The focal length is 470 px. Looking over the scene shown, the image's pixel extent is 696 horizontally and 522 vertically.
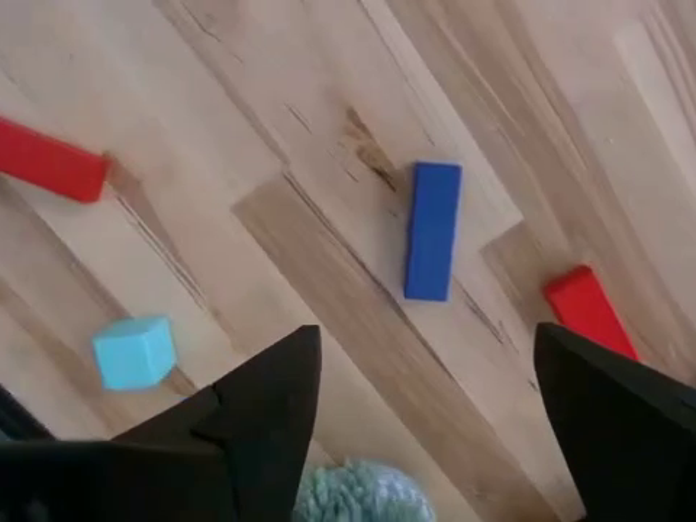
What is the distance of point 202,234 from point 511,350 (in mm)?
196

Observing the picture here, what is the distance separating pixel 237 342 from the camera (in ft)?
0.949

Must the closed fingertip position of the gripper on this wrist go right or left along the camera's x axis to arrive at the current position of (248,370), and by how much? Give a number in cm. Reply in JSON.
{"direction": "left", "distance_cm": 3.7}

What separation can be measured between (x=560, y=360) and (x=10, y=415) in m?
0.339

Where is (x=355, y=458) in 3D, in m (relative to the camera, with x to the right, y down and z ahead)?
(0.006, 0.129, 0.307)

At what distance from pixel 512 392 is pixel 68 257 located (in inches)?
10.90

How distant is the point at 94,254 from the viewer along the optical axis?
279 millimetres

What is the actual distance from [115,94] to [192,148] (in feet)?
0.153

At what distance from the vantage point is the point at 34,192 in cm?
27.2

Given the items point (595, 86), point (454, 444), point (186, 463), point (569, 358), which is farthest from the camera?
point (454, 444)

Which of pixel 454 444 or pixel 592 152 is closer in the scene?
pixel 592 152

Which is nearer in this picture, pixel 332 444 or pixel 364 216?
pixel 364 216

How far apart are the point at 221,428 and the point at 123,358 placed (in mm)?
224

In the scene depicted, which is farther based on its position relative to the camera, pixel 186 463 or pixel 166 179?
pixel 166 179

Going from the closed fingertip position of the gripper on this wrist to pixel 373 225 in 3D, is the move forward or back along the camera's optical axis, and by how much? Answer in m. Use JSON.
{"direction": "forward", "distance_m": 0.160}

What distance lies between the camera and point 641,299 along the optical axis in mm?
272

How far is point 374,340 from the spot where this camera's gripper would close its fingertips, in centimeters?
18.0

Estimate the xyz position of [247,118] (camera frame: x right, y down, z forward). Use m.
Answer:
(-0.053, -0.076, 0.257)

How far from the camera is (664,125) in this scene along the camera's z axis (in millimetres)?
247

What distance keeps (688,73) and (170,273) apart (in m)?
0.310

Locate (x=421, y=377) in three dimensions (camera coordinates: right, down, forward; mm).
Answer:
(46, 73, 290)

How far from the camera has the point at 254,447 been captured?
70 millimetres

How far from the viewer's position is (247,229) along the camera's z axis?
27.2cm

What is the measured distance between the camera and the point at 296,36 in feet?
0.806

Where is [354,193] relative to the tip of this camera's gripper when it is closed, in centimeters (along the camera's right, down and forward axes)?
(-1.6, -5.7, 15.7)

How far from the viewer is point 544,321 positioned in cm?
27.8

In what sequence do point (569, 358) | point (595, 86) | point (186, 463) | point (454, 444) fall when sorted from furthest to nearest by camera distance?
point (454, 444), point (595, 86), point (569, 358), point (186, 463)
